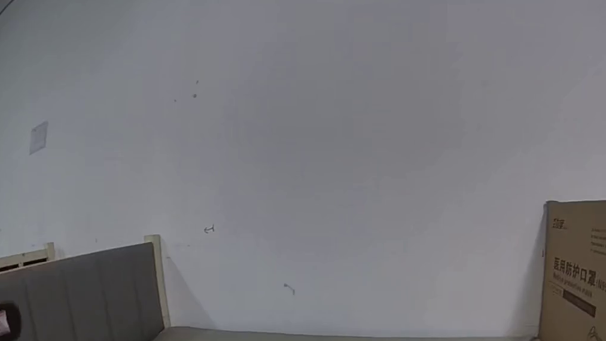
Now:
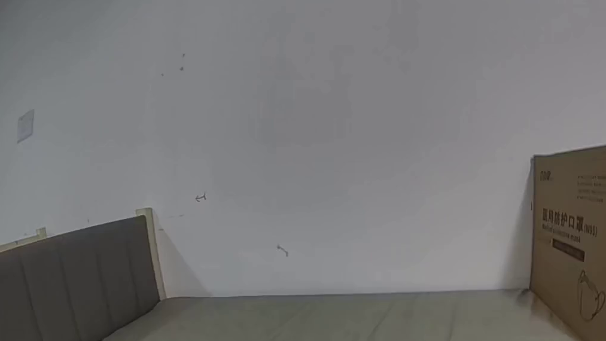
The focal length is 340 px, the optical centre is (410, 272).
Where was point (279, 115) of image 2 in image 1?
[291, 151]
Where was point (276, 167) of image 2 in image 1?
[286, 203]
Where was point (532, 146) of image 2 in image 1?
[545, 192]
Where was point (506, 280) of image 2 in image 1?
[515, 328]
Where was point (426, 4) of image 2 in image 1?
[443, 42]
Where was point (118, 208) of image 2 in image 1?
[125, 230]
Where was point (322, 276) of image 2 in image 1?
[328, 316]
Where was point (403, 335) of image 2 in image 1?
out of view
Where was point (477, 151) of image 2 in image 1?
[490, 196]
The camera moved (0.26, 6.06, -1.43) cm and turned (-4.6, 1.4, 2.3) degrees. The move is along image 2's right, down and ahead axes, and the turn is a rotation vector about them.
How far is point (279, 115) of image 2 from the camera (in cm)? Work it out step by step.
Same point in image 1: (291, 151)
Lens distortion: too large to triangulate
Estimated depth ≈ 107.9 cm
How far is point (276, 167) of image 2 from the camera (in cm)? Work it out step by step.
Same point in image 1: (286, 203)
Lens distortion: too large to triangulate
Estimated depth ≈ 112.9 cm
